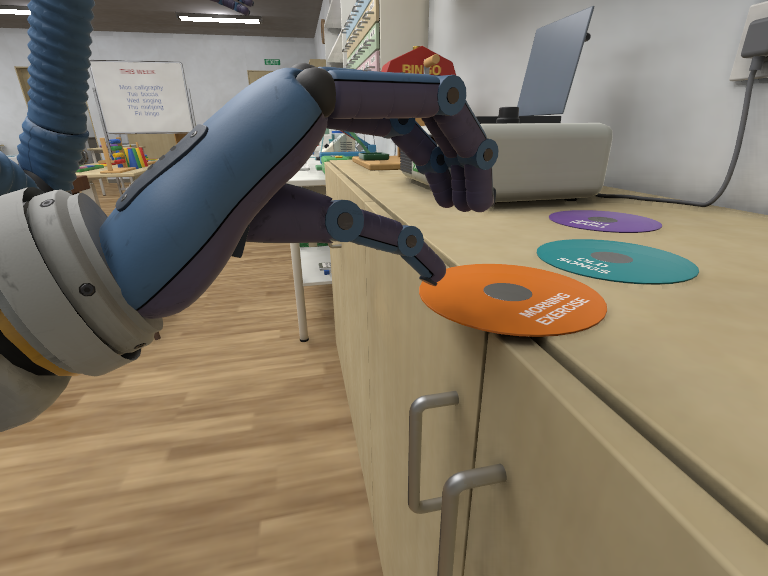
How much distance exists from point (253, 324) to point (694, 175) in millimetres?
1905

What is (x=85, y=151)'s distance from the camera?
911.0 cm

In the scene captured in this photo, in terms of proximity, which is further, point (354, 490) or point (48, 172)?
point (354, 490)

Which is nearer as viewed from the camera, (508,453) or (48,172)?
(508,453)

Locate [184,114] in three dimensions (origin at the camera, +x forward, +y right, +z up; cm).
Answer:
(452.6, -231.3, 201.1)

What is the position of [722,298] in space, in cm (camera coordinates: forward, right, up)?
(25.5, 22.1, -0.7)

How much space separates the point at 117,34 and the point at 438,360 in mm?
9508

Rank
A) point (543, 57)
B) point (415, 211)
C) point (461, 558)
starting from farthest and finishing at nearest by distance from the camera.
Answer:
point (543, 57) > point (415, 211) > point (461, 558)

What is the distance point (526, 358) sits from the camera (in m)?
0.20

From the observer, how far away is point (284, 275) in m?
2.75

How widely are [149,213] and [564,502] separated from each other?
0.658 ft

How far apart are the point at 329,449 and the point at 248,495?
265mm

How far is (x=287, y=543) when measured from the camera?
964 millimetres

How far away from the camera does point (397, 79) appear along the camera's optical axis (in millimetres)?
148

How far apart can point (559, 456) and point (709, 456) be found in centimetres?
5.6

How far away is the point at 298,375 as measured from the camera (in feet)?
5.33

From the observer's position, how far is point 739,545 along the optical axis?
0.11 meters

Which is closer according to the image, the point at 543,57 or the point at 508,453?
the point at 508,453

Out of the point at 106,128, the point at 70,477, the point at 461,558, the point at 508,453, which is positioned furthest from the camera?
the point at 106,128

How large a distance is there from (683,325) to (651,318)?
0.01m

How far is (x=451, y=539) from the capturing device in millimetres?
237

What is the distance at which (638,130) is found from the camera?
2.183 ft

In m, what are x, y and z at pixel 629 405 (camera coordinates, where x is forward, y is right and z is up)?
(0.159, 0.100, -0.048)
